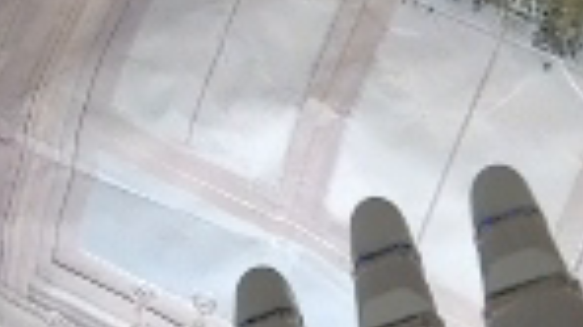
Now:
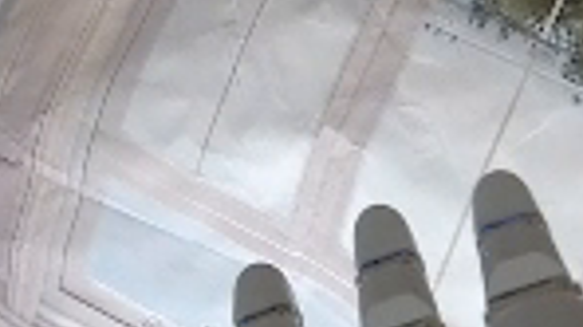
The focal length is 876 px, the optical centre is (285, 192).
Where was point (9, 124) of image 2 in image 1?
[0, 101]
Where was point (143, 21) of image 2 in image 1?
[130, 0]
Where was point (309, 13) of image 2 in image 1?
out of view
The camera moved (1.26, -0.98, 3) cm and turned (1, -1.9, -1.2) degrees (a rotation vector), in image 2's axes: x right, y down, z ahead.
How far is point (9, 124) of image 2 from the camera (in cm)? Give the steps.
Match in image 1: (0, 101)
Lens distortion: small, but non-square pixels can throw off triangulation
Estimated depth ≈ 74.0 cm
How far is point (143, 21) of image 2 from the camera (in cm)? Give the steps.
Match in image 1: (130, 0)
Lens distortion: small, but non-square pixels can throw off triangulation
Estimated depth ≈ 68.6 cm
